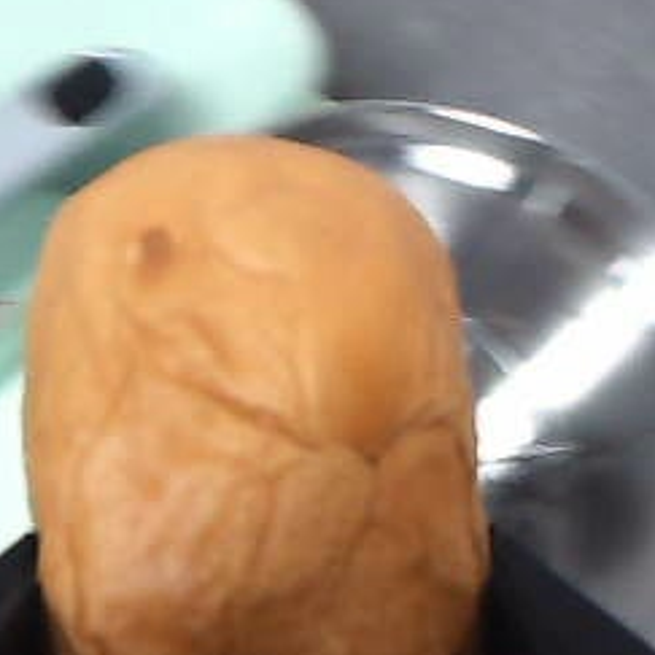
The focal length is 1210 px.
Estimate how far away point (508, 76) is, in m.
0.468
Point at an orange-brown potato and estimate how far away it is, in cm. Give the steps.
Pixel: (249, 419)
Edges: (42, 548), (483, 526)
Apparent span = √((483 - 42)² + (548 - 526)²) = 442 px
Actual span ≈ 3.8 cm
Depth = focal length × actual span / apparent span = 1210 × 3.8 / 442 = 10.4 cm
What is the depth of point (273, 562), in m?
0.096
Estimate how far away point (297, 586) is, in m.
0.097
